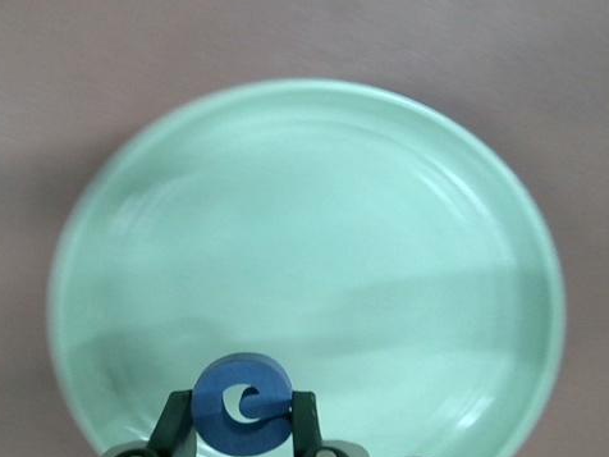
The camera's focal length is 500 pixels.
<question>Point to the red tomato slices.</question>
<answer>No red tomato slices in view, so I can't say.</answer>
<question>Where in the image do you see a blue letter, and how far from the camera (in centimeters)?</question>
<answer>241,403, 14.5 centimetres</answer>
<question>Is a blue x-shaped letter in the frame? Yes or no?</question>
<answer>no</answer>
